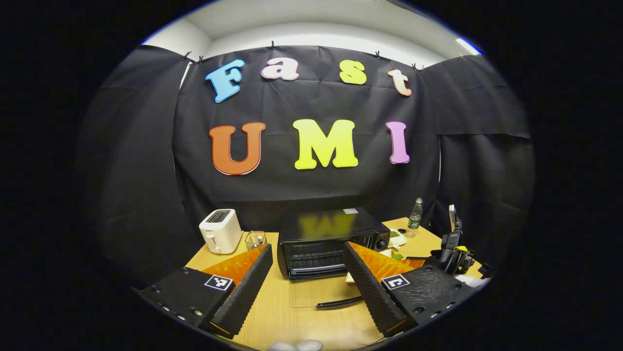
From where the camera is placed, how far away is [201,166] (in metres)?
0.643

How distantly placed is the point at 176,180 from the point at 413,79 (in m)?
1.600

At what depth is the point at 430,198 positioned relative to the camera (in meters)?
0.816

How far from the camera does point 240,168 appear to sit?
677mm

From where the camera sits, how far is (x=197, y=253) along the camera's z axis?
434 millimetres

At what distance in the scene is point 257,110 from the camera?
2.165ft

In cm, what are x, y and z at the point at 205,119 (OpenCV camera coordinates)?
(-54.3, -35.4, 61.7)

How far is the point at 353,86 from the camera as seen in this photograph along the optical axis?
0.698 meters

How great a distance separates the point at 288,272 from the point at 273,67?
104.6cm

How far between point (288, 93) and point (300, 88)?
0.238 ft

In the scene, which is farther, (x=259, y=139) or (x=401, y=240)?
(x=259, y=139)

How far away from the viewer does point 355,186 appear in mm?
755

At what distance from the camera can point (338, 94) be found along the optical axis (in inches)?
27.55

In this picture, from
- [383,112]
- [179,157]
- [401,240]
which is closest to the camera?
[401,240]

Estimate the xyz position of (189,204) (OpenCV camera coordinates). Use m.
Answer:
(-0.666, 0.159, 0.663)

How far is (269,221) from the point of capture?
0.725 meters

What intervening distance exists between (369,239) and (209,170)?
0.757 meters

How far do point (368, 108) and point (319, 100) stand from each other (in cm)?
28.0

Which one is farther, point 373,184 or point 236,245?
point 373,184

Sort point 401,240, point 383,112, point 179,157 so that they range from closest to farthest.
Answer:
point 401,240, point 179,157, point 383,112

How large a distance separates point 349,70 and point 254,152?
763 mm

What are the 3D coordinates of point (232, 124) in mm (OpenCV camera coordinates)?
(-378, -307, 650)
